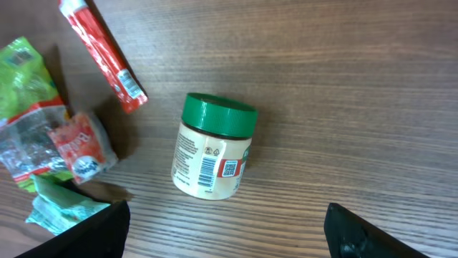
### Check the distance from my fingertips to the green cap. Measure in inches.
3.8 inches, roughly.

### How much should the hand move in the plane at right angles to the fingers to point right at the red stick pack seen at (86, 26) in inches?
Move the gripper 6.3 inches to the left and 2.7 inches up.

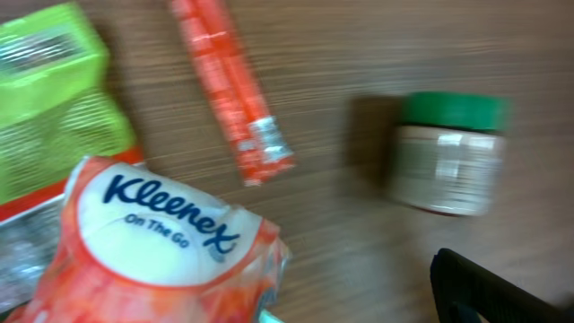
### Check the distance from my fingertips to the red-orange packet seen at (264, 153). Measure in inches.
4.5 inches, roughly.

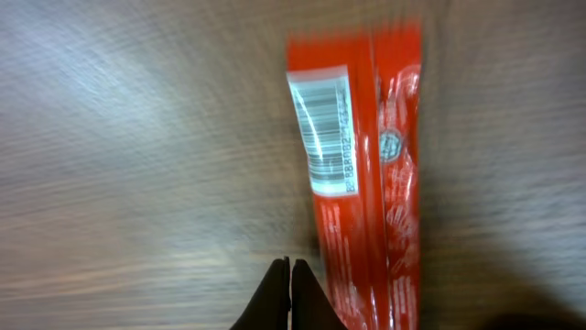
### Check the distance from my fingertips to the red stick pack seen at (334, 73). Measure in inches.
2.4 inches, roughly.

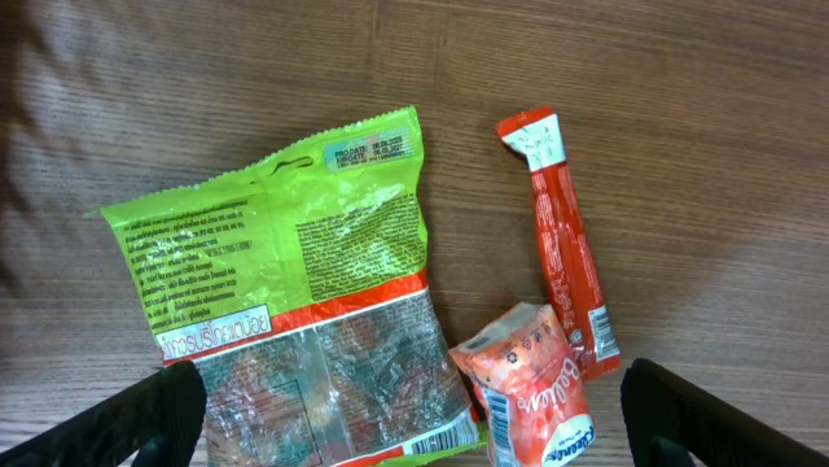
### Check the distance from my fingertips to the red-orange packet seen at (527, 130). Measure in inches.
6.4 inches, roughly.

